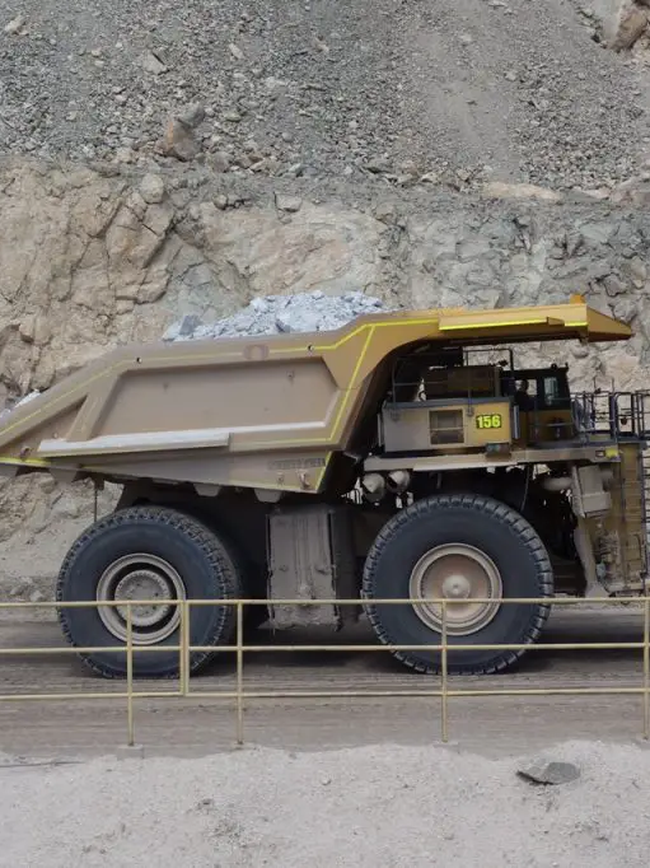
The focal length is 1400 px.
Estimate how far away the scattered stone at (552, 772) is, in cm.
832.8
